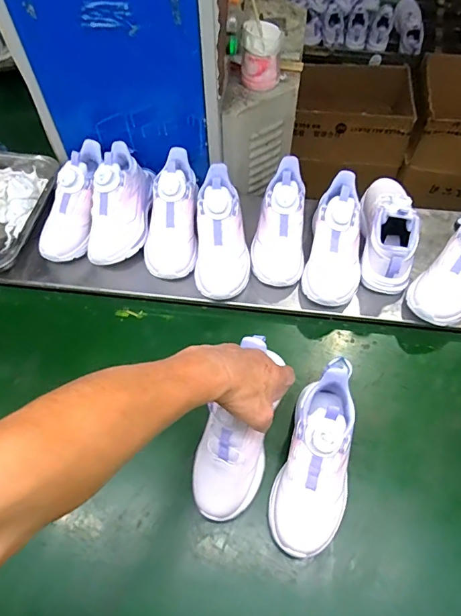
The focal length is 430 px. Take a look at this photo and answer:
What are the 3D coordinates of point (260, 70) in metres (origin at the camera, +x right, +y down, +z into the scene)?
(0.048, -0.376, 0.681)

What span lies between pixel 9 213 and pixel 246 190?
437 mm

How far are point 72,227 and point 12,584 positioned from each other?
0.501 m

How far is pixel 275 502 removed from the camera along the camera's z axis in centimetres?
52.6

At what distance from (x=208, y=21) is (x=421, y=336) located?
547 millimetres

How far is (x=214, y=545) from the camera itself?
53.3 cm

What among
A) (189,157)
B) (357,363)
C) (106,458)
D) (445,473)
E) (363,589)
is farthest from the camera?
(189,157)

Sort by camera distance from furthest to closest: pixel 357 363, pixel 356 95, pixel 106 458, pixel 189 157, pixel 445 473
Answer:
pixel 356 95 → pixel 189 157 → pixel 357 363 → pixel 445 473 → pixel 106 458

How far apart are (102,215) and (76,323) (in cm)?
18.1

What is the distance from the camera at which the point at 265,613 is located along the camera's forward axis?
49.9 cm

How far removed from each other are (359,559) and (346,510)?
55mm

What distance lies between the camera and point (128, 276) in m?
0.728

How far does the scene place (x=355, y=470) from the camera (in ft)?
1.885

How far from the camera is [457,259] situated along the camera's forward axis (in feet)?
2.063

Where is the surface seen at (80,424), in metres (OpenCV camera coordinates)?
(-0.095, 0.073, 0.271)

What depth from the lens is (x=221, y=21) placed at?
549 mm

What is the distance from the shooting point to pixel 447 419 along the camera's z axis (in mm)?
610

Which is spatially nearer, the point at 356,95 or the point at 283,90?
the point at 283,90

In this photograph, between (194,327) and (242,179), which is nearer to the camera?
(194,327)

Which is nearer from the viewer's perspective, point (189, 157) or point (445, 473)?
point (445, 473)

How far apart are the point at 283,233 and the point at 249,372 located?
1.031ft

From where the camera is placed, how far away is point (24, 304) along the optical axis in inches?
28.77

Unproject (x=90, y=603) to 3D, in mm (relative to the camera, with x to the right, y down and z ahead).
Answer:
(-166, 350, 508)
